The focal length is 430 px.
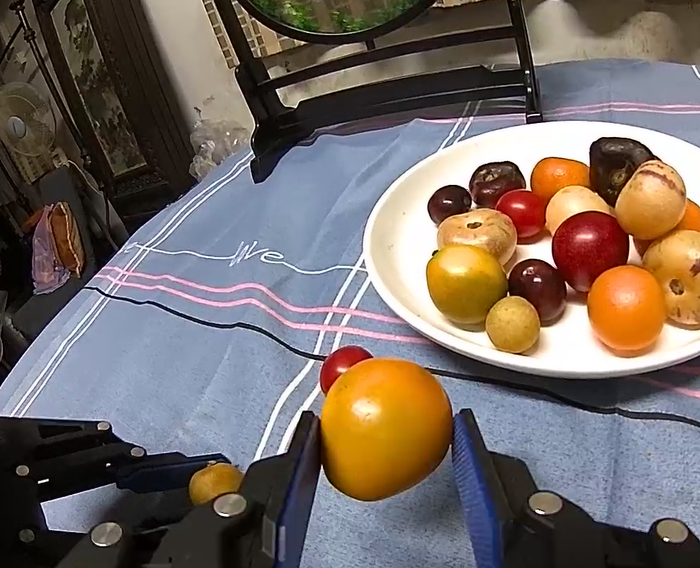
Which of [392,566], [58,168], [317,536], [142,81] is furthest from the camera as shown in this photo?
[58,168]

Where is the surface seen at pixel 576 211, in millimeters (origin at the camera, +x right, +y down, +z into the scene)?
(124, -42, 214)

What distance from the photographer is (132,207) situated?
1738mm

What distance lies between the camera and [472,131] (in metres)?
0.437

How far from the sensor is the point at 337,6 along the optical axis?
0.429 m

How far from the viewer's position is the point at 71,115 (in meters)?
1.568

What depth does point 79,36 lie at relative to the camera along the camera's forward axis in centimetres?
125.7

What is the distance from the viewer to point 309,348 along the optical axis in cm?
25.6

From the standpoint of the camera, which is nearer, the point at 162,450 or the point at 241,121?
the point at 162,450

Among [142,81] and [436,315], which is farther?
[142,81]

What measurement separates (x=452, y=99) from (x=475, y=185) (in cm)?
21.8

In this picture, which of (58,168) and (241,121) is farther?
(58,168)

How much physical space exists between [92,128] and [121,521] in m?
1.884

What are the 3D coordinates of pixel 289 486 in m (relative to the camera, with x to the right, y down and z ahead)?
(-0.014, 0.043, 0.085)

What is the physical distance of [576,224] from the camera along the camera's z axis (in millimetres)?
188

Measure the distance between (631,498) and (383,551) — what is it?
0.101 metres

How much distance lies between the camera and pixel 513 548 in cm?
6.4

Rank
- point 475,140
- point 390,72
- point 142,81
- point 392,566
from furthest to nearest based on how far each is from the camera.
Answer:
point 142,81, point 390,72, point 475,140, point 392,566

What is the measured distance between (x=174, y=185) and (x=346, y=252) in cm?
143.8

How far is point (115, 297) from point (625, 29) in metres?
1.134

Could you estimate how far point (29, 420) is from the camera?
16.7 centimetres

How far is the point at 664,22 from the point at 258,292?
106.8 centimetres

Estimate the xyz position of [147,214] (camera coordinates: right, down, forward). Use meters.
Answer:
(-0.881, -0.311, 1.714)
